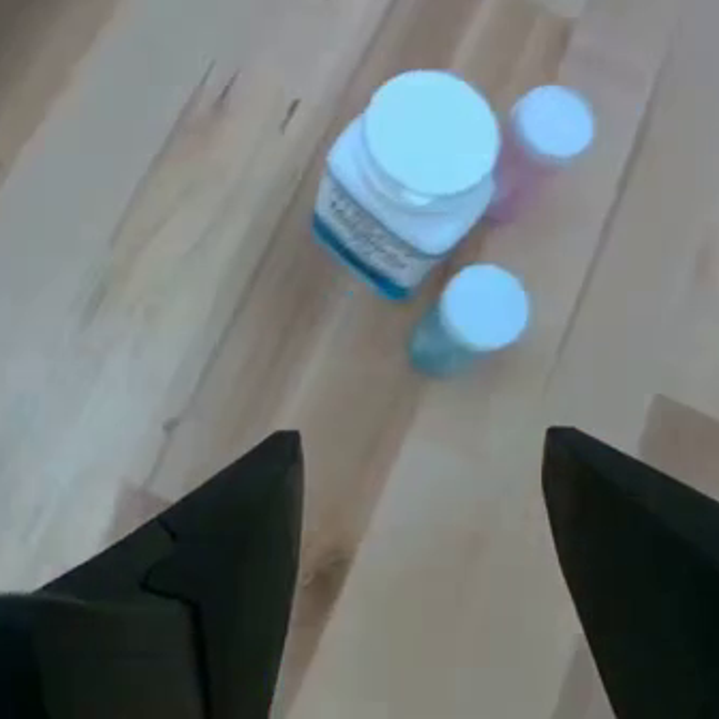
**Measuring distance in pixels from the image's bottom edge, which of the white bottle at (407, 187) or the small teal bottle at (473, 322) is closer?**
The small teal bottle

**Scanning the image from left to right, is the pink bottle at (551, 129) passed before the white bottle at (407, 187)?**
No

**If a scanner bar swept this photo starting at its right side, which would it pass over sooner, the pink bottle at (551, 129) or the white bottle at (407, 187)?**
The pink bottle

